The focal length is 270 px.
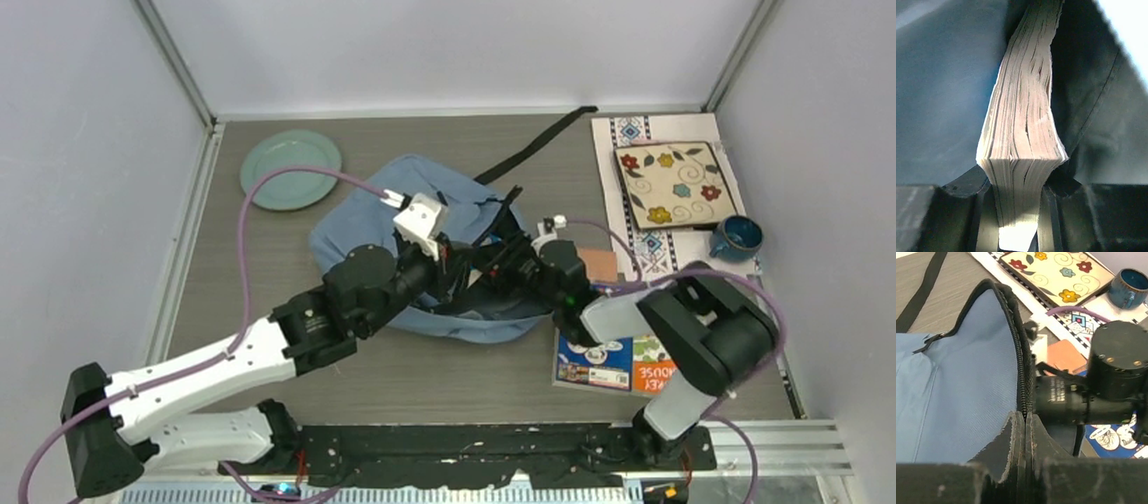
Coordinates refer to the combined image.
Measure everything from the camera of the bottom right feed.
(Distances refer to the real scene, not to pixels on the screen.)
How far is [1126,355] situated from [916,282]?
0.495 metres

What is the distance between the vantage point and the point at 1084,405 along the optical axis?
10.86 inches

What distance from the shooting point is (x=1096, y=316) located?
0.605m

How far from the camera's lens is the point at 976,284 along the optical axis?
598mm

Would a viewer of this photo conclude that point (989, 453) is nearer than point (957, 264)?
Yes

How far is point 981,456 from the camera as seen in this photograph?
86 millimetres

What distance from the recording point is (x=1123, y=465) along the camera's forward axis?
3.4 centimetres

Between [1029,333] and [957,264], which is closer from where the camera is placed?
[1029,333]

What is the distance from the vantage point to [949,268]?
0.612m

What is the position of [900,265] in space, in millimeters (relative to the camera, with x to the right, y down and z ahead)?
(-258, -239, 590)

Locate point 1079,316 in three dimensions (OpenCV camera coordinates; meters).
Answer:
(0.127, -0.134, 0.595)

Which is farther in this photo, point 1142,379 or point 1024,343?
point 1142,379

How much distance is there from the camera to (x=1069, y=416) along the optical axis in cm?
28.1

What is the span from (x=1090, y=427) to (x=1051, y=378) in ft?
0.569

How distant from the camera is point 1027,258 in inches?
25.70

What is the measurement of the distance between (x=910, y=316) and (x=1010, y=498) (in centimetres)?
52.9
